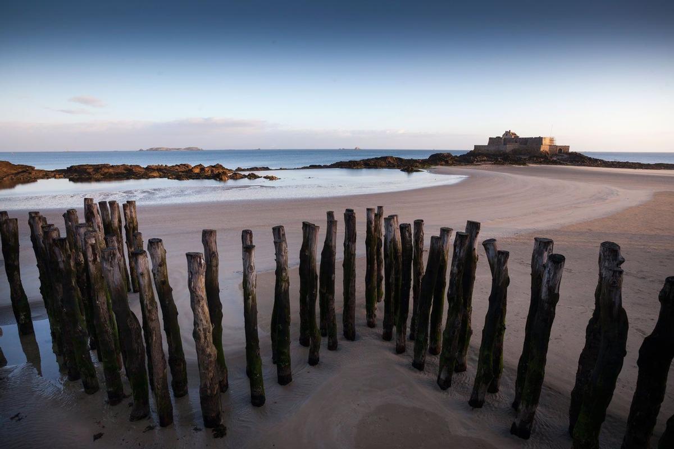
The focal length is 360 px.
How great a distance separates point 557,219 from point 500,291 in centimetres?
1130

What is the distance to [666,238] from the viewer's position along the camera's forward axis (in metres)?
9.88

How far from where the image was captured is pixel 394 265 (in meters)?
5.02

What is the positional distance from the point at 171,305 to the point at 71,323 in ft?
4.81

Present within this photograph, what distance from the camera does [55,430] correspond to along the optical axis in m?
3.64

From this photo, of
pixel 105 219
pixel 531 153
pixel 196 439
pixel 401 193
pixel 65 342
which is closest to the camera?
pixel 196 439

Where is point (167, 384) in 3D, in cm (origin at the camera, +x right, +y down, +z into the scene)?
(-172, 163, 367)

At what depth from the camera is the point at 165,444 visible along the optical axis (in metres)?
3.44

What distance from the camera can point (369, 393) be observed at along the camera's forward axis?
4.06 metres

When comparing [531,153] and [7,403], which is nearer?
[7,403]

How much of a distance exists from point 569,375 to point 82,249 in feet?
19.6

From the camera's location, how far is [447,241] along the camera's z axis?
14.0 feet

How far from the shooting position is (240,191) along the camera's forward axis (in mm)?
24312

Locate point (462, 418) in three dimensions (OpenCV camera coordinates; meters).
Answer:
(1.28, 1.98, 3.68)

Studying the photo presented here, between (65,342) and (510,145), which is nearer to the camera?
(65,342)

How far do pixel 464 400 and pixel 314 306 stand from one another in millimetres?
1991

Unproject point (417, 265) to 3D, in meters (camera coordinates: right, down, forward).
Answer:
(1.13, 0.57, 5.07)

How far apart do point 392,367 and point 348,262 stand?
57.3 inches

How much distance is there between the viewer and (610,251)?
10.1ft

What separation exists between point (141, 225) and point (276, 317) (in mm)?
10242

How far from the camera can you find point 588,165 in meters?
53.5

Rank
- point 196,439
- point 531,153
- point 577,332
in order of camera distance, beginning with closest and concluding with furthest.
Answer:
point 196,439 < point 577,332 < point 531,153
